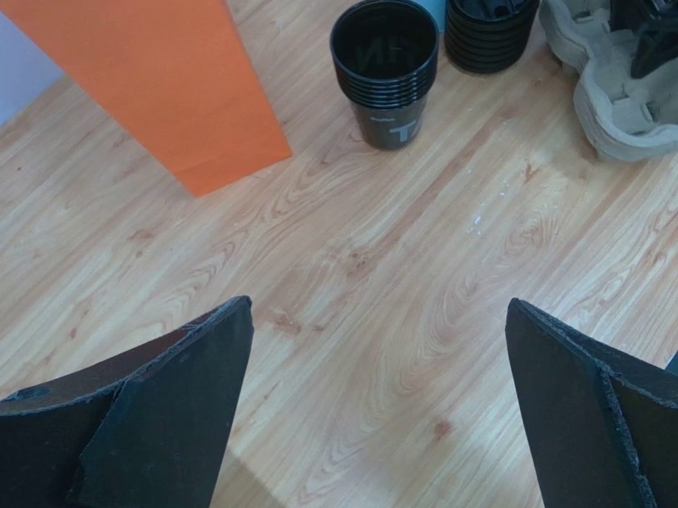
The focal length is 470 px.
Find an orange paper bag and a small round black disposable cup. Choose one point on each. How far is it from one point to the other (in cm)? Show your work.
Orange paper bag: at (149, 50), depth ≈ 31.5 cm
Small round black disposable cup: at (384, 41), depth ≈ 42.6 cm
Offset across the image ≈ 17.2 cm
Depth offset = 42.6 − 31.5 = 11.1 cm
Straight-line distance = √(offset across the image² + depth offset²) = √(17.2² + 11.1²) = 20.5 cm
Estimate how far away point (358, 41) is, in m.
0.412
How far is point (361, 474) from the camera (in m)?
0.393
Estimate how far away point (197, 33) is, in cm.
31.9
